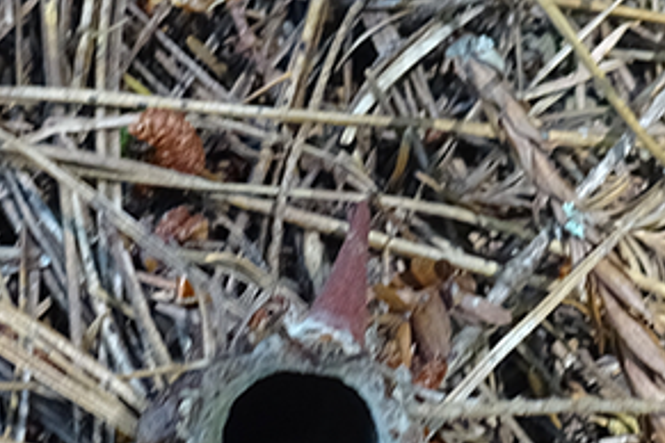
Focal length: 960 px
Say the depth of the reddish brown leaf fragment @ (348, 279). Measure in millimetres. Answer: 79 mm.
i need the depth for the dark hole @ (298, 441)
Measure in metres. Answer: 0.096 m.
